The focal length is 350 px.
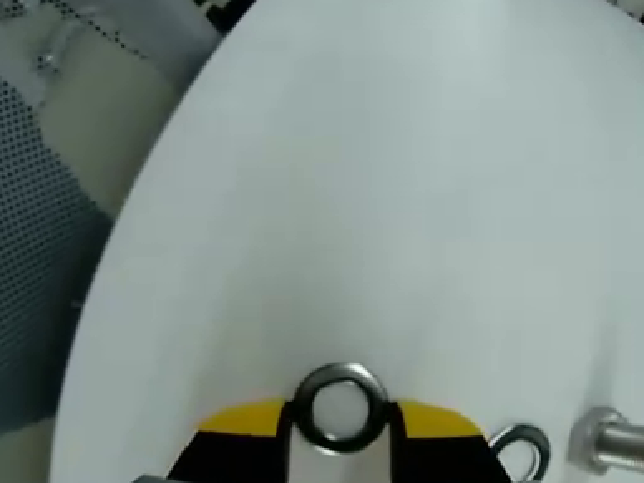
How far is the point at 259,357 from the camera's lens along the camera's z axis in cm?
12.7

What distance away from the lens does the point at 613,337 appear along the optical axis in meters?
0.120

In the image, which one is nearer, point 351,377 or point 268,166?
point 351,377

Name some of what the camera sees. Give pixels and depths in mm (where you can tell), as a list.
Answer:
- steel washer [341,407]: 120 mm
- bolt [639,447]
- white table [448,143]: 155 mm

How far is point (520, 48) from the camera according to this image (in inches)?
7.07

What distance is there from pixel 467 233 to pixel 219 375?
0.381 feet

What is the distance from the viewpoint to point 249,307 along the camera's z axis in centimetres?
13.3

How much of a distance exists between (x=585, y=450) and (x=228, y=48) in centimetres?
27.9

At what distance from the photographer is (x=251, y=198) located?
149mm

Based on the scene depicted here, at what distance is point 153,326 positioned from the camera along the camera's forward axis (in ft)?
0.433

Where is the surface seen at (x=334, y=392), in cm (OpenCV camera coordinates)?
(0.4, 5.6, 12.1)

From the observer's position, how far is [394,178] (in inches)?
5.87

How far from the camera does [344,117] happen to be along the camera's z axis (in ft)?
0.529

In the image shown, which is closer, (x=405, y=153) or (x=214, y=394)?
(x=214, y=394)

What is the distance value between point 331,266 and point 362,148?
0.186ft

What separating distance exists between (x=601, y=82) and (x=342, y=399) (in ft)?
0.868

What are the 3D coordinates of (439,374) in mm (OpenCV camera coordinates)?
(44, 50, 122)

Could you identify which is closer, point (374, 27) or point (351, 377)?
point (351, 377)
